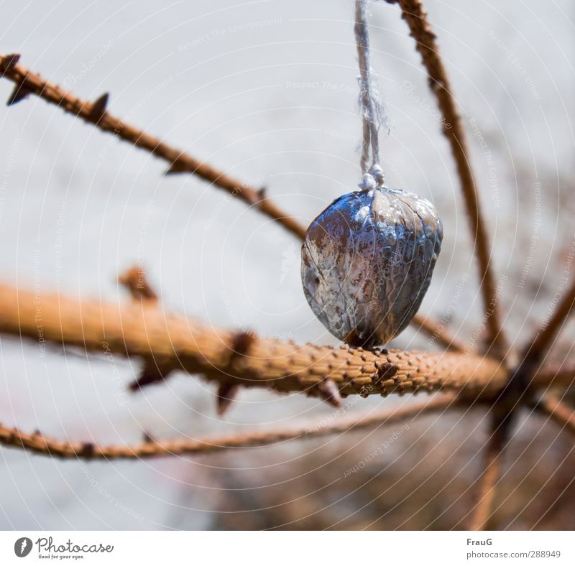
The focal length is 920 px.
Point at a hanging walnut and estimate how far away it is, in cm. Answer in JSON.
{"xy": [370, 263], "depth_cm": 21.0}
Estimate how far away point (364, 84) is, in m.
0.22
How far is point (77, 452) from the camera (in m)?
0.25
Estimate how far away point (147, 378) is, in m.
0.16
